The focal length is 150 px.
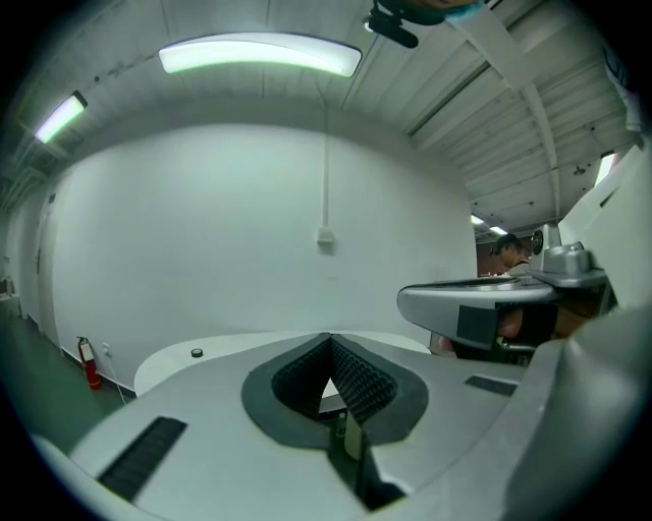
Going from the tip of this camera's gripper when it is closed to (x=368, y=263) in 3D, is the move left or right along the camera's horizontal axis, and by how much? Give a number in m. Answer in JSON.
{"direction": "right", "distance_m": 0.271}

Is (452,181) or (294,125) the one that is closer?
(294,125)

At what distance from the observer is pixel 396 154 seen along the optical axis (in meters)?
1.205

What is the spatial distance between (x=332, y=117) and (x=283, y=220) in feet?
3.421

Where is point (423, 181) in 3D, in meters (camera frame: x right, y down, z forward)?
(0.942, -0.764, 1.277)

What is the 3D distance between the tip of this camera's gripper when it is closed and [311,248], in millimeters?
831

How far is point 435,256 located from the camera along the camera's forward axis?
4.074 ft

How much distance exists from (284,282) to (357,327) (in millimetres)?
563

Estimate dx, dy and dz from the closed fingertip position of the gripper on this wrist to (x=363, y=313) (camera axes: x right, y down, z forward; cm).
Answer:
(23.5, 31.9, 88.5)

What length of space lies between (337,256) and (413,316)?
87.3cm

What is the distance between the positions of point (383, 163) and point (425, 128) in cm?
73.3

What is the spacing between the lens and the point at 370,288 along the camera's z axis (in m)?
1.022

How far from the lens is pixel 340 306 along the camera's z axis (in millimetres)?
954

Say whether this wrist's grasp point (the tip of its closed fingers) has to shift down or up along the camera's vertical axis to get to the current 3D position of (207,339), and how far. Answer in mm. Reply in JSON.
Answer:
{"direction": "down", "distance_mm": 354}

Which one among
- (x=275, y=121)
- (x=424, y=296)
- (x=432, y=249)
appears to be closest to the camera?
(x=424, y=296)

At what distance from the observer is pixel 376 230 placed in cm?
106.7

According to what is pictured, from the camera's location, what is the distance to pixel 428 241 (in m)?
1.223

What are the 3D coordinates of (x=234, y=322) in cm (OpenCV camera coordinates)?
(-53.0, 36.2, 76.8)

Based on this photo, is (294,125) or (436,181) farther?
(436,181)

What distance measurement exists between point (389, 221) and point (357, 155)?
58.9 cm

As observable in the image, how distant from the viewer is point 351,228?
1.012 meters

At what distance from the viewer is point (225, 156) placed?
0.799 metres

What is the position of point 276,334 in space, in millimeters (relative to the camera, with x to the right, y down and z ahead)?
(-288, 429, 800)

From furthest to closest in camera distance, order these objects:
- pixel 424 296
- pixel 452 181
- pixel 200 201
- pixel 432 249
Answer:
pixel 452 181, pixel 432 249, pixel 200 201, pixel 424 296

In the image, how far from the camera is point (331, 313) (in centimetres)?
93.4

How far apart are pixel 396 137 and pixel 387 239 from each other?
111.9 cm
